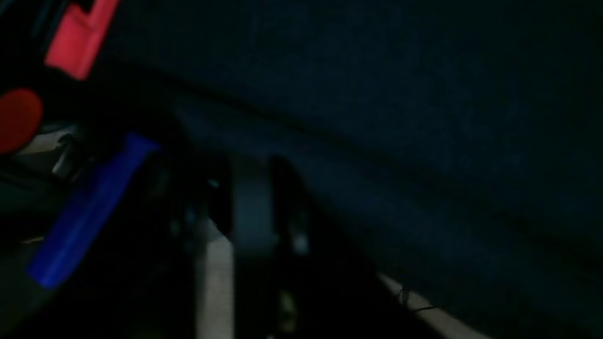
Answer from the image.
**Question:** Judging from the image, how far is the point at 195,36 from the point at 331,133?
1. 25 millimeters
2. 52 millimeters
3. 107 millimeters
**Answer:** 2. 52 millimeters

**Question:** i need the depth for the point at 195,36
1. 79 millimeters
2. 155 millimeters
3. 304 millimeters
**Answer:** 2. 155 millimeters

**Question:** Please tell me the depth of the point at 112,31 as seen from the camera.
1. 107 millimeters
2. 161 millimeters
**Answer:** 2. 161 millimeters

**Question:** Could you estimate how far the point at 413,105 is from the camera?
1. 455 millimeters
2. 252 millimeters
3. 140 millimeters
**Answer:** 3. 140 millimeters

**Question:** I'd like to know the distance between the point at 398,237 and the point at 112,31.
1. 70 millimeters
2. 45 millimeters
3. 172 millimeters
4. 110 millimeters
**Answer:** 4. 110 millimeters

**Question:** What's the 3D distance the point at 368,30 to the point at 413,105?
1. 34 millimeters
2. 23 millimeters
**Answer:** 2. 23 millimeters

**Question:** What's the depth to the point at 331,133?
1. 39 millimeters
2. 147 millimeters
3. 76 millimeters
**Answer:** 2. 147 millimeters

